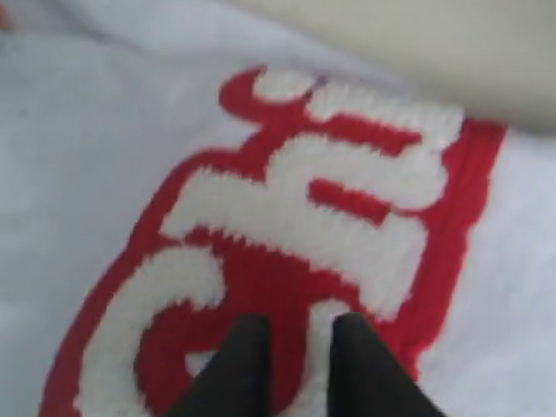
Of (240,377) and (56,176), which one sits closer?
(240,377)

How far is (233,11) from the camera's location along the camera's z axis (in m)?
0.261

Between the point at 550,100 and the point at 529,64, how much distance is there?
18mm

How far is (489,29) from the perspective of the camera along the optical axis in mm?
245

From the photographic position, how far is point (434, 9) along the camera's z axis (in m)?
0.255

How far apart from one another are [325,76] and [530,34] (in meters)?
0.083

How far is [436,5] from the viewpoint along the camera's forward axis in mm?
255

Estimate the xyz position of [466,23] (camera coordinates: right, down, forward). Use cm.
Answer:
(7.7, -7.6, 24.9)

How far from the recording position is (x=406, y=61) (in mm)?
245

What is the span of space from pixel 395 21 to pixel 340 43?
0.082 feet

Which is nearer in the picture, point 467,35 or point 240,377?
point 240,377

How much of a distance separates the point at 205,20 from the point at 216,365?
0.641 feet

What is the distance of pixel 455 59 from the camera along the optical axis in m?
0.242

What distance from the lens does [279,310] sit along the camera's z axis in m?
0.161

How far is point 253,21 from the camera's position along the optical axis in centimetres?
25.9

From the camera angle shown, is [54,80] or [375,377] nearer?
[375,377]

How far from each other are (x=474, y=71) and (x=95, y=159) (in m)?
0.148

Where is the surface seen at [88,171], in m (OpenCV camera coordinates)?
(-0.069, -0.014, 0.228)

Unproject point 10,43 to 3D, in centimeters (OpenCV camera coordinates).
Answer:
(-11.1, -6.9, 26.0)

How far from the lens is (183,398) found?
8.7 cm

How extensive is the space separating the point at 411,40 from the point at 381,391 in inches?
7.54
